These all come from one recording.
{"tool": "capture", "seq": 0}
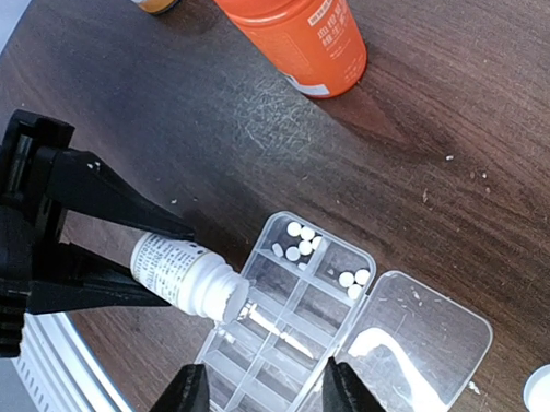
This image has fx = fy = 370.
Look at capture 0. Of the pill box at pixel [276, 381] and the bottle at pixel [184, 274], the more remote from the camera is the pill box.
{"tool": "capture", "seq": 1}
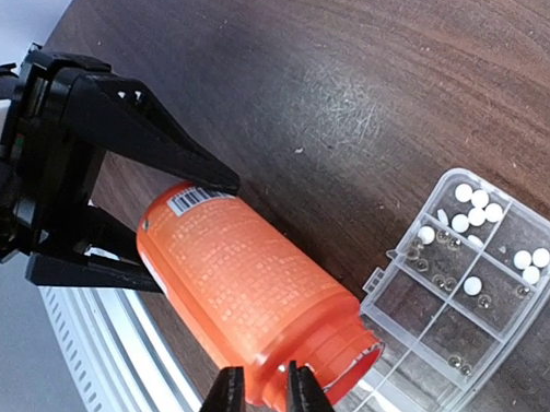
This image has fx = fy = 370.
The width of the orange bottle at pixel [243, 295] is 0.05 m.
